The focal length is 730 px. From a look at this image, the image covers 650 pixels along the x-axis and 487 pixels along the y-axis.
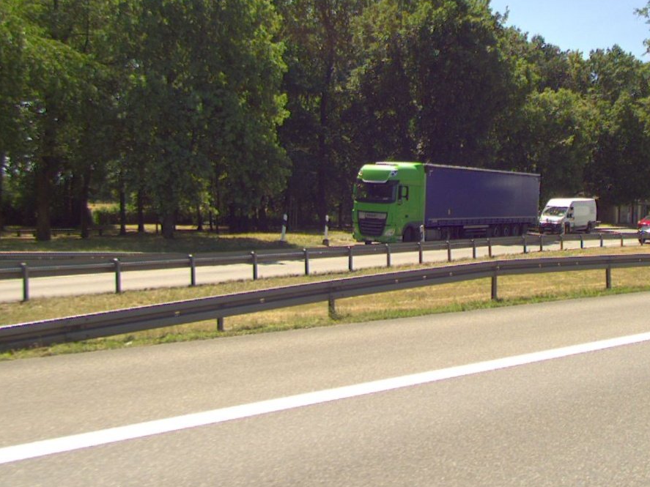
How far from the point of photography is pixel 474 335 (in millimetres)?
9423

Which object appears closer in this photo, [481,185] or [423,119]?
[481,185]

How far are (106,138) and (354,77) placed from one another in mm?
18623

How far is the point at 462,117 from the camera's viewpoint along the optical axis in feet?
148

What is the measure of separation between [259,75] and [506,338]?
919 inches

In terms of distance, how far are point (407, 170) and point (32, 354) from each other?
2648cm

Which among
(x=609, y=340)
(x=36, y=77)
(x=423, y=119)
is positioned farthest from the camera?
(x=423, y=119)

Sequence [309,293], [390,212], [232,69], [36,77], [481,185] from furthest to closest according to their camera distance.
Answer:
[481,185] → [390,212] → [232,69] → [36,77] → [309,293]

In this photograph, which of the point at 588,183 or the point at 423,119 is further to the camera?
the point at 588,183

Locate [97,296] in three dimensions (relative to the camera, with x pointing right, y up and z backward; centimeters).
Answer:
(-441, -100, -1457)

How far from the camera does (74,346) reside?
8.66 meters

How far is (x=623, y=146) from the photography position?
67.7 meters

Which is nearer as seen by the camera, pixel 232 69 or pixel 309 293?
pixel 309 293

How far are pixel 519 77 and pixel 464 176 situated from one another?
13.2 meters

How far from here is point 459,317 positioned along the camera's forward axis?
1097cm

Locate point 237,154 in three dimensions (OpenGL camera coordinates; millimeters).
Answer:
(-3429, 3413, -29091)

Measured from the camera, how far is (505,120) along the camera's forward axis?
172 feet

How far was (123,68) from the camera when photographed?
3052 centimetres

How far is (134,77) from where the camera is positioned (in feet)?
86.4

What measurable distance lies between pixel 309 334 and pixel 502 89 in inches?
1639

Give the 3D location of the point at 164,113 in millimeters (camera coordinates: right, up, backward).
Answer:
(-6128, 4814, -28402)

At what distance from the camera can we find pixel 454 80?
44.6 metres

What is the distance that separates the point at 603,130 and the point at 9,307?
6515cm
